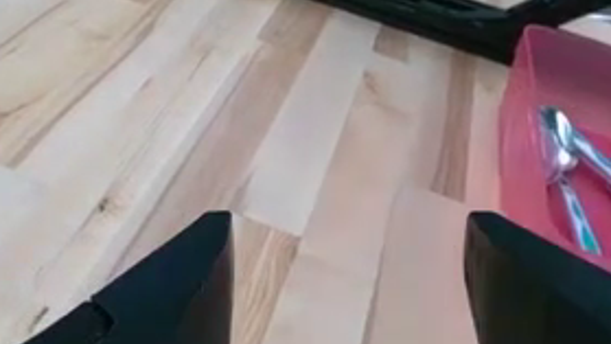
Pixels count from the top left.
Estimate the distance between the camera and pixel (7, 1). In cm, please. Just the number.
Answer:
49.5
From this vantage point, how far off is pixel (425, 169)? In cm, please. Just the number.
Answer:
46.6
If I'm looking through this camera, how far away is pixel (601, 299)? In cm, please. Just the number.
Answer:
7.7
Could you check if pixel (382, 327) is closer to the camera than 80 cm? Write 1 for yes and 0 for no.
Answer:
1
What's the extra depth of pixel (209, 38) beyond pixel (401, 331)? In cm, please. Just the number.
Answer:
17.1
Give the depth of pixel (185, 204) relative to the camera. In cm, please. Just the number.
Answer:
38.4
